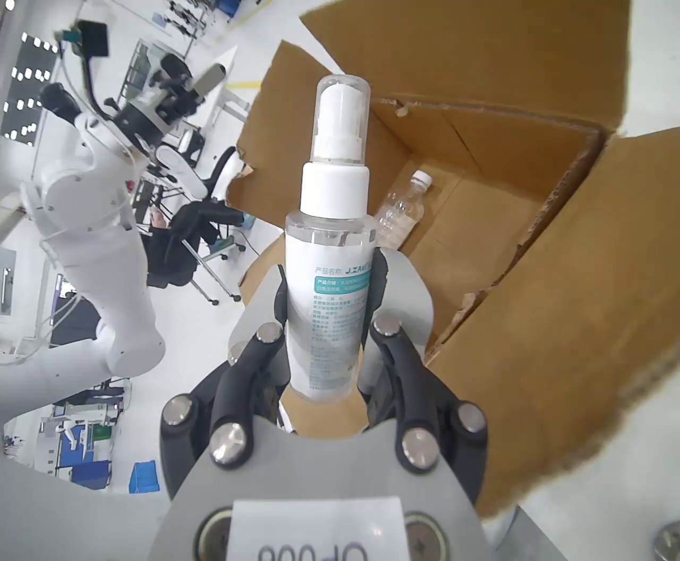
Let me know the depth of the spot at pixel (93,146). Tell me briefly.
Around 286 mm.
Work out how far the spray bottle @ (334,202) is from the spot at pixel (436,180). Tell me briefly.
Just about 373 mm.
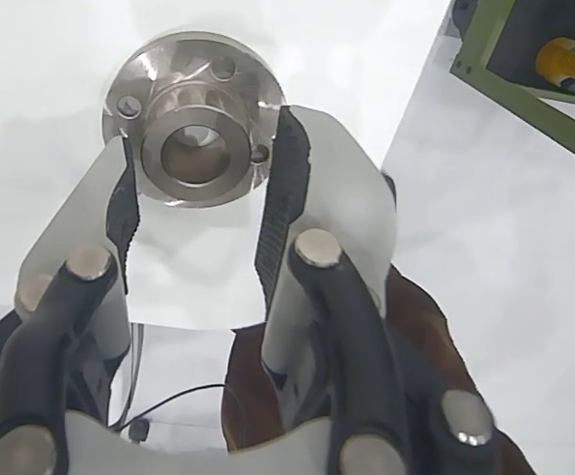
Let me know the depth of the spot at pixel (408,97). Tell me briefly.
Around 147 mm.
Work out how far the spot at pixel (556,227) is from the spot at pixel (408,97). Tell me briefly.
Just about 1064 mm.
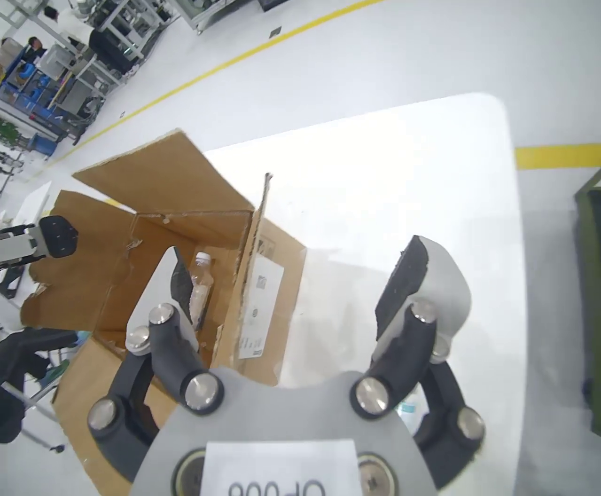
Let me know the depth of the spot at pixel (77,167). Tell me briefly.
Around 3286 mm.
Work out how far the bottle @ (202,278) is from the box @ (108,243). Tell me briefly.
Just about 180 mm.
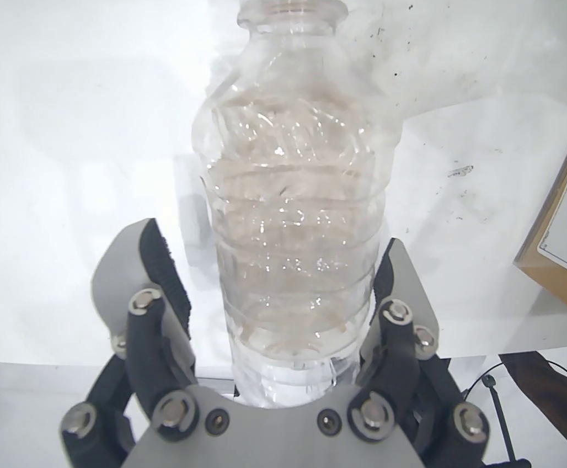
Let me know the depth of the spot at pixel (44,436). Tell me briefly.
Around 1246 mm.
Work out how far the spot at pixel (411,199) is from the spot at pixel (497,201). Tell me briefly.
Just about 52 mm.
